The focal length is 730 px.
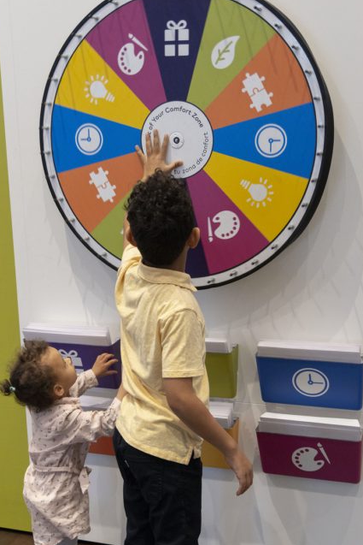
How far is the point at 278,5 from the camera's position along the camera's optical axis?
197 centimetres

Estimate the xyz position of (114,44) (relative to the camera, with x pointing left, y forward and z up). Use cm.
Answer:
(19, 208, 63)

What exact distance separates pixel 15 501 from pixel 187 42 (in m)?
1.64

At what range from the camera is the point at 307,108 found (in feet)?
6.31

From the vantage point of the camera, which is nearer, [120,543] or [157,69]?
[157,69]

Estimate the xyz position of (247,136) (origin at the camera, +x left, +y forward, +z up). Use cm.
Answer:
(-18, 199, 36)

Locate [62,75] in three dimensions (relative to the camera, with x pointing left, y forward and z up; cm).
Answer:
(35, 216, 57)

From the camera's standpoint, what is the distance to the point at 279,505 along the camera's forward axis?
2191mm

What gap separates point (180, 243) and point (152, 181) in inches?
5.8

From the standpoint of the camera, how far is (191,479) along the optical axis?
5.54 feet

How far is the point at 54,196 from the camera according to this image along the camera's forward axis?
2214 millimetres

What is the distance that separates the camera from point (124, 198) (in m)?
2.11

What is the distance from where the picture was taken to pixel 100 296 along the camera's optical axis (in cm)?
228

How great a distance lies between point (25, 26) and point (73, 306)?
86cm

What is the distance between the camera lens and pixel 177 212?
1.57 m

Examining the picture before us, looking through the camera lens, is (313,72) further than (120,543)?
No

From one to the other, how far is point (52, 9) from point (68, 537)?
60.0 inches

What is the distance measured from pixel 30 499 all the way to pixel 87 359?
45cm

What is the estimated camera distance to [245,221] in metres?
2.02

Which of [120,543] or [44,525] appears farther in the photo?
[120,543]

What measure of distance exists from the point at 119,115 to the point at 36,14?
1.37 feet
